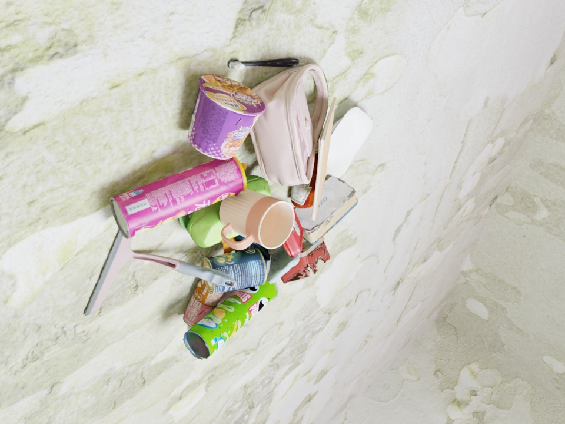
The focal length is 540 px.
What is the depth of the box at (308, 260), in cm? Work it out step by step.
Edge pixels: (283, 283), (325, 243)
Actual size parallel to the image plane ≈ 14.2 cm
Size in the image = √((325 − 283)² + (283 − 243)²) = 58 px
Distance = focal length × actual size / size in the image = 540 × 14.2 / 58 = 132.2 cm
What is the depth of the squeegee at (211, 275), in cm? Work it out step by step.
Edge pixels: (83, 312), (234, 280)
Actual size parallel to the image plane ≈ 27.6 cm
Size in the image = √((234 − 83)² + (312 − 280)²) = 154 px
Distance = focal length × actual size / size in the image = 540 × 27.6 / 154 = 96.8 cm
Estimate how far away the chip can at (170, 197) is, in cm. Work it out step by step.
Edge pixels: (115, 219), (244, 171)
Actual size parallel to the image plane ≈ 22.0 cm
Size in the image = √((244 − 115)² + (219 − 171)²) = 138 px
Distance = focal length × actual size / size in the image = 540 × 22.0 / 138 = 86.1 cm
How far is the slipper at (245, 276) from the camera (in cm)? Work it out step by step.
Edge pixels: (183, 313), (270, 262)
Actual size parallel to the image plane ≈ 23.6 cm
Size in the image = √((270 − 183)² + (313 − 262)²) = 101 px
Distance = focal length × actual size / size in the image = 540 × 23.6 / 101 = 126.2 cm
